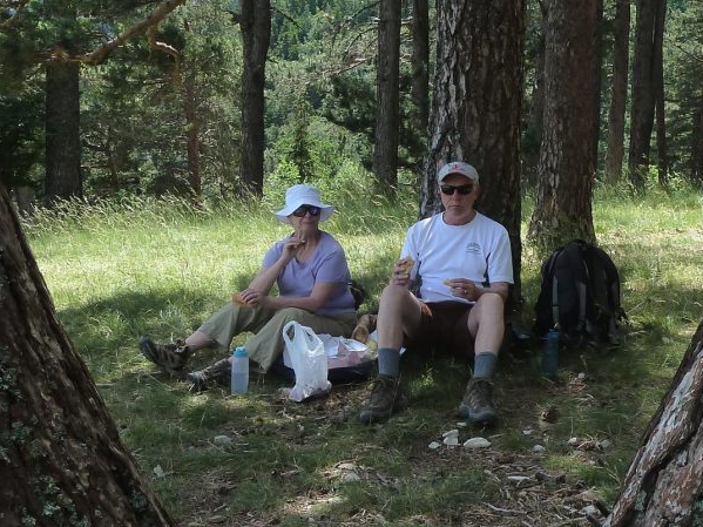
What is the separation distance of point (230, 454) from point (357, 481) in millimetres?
718

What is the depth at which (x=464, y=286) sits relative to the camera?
16.5 feet

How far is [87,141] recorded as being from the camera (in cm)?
2943

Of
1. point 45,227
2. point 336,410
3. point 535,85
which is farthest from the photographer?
point 535,85

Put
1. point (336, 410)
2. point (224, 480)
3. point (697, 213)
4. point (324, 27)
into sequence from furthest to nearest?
point (324, 27) → point (697, 213) → point (336, 410) → point (224, 480)

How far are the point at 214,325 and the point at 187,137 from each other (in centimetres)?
2406

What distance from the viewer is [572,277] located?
546 centimetres

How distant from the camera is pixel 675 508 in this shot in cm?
155

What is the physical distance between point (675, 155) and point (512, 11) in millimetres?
32606

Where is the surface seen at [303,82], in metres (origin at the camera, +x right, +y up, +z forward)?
(-1.01, 3.85, 20.70)

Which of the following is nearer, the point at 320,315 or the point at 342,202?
the point at 320,315

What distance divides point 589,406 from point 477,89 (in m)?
1.96

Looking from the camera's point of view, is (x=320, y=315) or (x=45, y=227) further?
(x=45, y=227)

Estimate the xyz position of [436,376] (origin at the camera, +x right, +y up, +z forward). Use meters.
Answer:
(0.46, -0.62, 5.22)

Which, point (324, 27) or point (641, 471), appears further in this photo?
point (324, 27)

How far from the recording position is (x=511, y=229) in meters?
5.83

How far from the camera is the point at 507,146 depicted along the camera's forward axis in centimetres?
569

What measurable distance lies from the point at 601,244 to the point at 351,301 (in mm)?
3348

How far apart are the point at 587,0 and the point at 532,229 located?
1820mm

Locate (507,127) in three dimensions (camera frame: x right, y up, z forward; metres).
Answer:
(0.93, 0.81, 5.70)

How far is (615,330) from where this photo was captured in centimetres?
553

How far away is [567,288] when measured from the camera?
546cm

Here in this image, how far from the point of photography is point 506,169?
5717 mm
